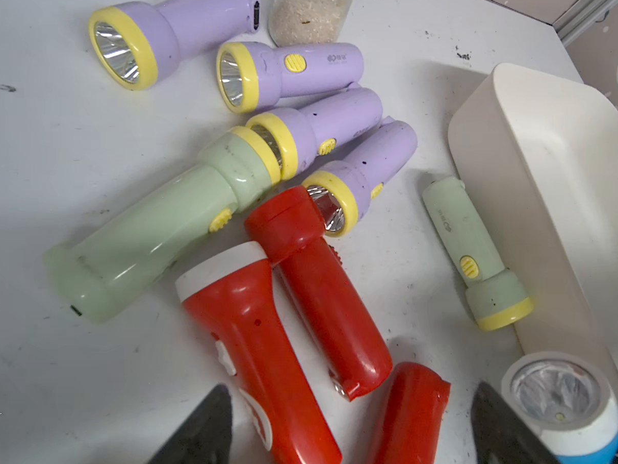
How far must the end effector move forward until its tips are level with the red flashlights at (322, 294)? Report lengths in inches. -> Estimated 3.7 inches.
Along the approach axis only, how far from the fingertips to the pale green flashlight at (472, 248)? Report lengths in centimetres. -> The pale green flashlight at (472, 248) is 17.1 centimetres ahead.
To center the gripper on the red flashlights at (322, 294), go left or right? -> Pretty sure it's left.
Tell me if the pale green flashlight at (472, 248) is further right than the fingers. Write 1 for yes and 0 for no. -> 1
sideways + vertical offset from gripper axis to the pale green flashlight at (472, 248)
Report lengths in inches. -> To center the pale green flashlight at (472, 248) on the tool axis, the gripper moves 3.9 inches right and 2.7 inches down.
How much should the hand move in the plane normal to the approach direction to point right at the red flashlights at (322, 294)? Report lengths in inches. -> The alignment correction needed for the red flashlights at (322, 294) in the gripper frame is 0.6 inches left and 1.9 inches down.
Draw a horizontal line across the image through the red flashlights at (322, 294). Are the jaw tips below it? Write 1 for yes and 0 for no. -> 1.
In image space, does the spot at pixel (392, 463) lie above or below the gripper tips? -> In the picture, the spot at pixel (392, 463) is below the gripper tips.
